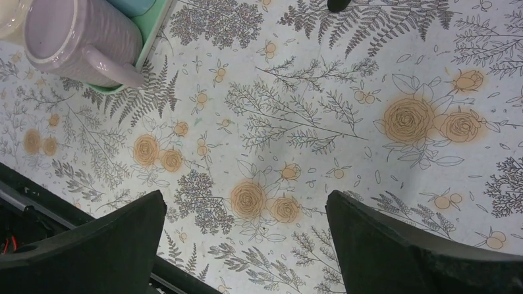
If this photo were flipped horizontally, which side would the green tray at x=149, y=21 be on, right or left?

Right

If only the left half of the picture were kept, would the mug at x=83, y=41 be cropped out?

No

